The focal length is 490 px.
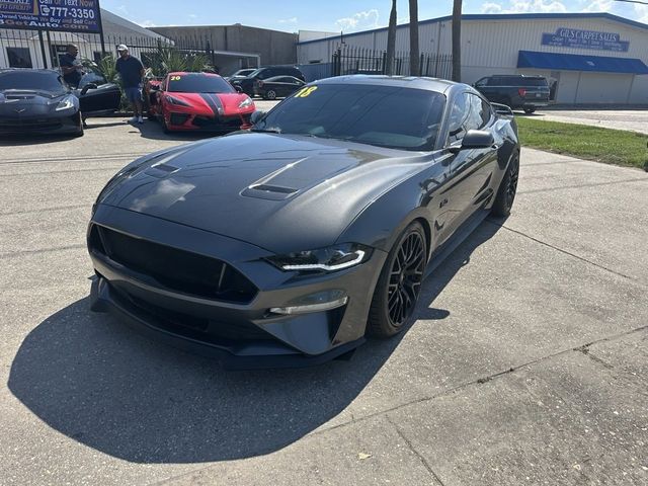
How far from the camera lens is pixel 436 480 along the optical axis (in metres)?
1.96

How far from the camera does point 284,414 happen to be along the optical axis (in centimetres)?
229

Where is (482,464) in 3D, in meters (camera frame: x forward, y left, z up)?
(2.07, -0.67, -0.94)

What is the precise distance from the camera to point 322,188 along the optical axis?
2582 millimetres

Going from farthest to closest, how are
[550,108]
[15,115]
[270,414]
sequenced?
[550,108] > [15,115] > [270,414]

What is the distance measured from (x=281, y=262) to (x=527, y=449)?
4.53 feet

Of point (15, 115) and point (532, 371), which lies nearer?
point (532, 371)

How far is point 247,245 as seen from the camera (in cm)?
220

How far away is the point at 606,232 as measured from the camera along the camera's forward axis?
526cm

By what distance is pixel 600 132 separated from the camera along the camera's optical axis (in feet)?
46.5

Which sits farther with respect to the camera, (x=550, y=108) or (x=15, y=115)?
(x=550, y=108)

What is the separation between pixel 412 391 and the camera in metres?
2.49

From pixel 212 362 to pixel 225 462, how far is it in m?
0.69

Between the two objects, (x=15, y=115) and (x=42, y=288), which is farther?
(x=15, y=115)

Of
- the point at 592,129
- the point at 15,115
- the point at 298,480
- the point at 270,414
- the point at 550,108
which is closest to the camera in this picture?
the point at 298,480

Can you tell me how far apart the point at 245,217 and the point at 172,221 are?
36 cm

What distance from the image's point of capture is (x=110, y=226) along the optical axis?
2533 mm

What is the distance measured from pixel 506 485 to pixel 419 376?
74cm

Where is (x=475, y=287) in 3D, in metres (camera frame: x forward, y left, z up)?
(3.81, -1.19, -0.35)

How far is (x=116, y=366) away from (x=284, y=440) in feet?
3.37

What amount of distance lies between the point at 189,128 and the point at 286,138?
6.97m

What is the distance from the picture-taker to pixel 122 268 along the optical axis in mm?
2516

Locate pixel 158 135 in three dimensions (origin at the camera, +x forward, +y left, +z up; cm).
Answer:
(1039, 354, 231)
